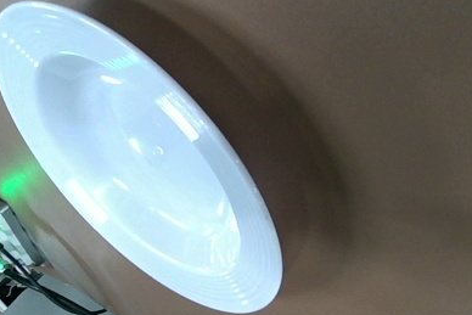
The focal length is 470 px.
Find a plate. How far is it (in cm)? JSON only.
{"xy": [125, 144], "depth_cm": 31.1}
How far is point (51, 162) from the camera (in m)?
0.34
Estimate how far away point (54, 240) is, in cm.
66.5
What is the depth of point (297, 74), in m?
0.19
